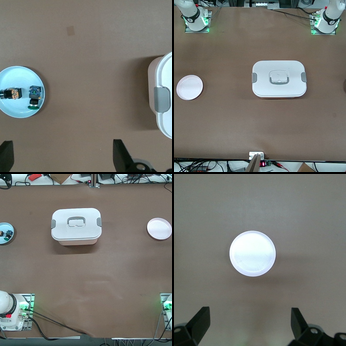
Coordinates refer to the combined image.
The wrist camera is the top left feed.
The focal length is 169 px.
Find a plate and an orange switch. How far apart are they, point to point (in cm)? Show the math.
Plate: at (17, 78), depth ~ 58.8 cm
Orange switch: at (11, 94), depth ~ 56.6 cm
Difference in the image plane ~ 5.6 cm
Depth difference = 58.8 - 56.6 = 2.2 cm
Total distance = sqrt(difference in the image plane**2 + depth difference**2) = sqrt(5.6**2 + 2.2**2) = 6.0 cm
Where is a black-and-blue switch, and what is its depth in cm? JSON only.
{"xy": [35, 96], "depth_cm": 56.6}
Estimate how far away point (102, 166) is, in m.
0.62
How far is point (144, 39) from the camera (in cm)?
54.5
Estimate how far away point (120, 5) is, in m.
0.53
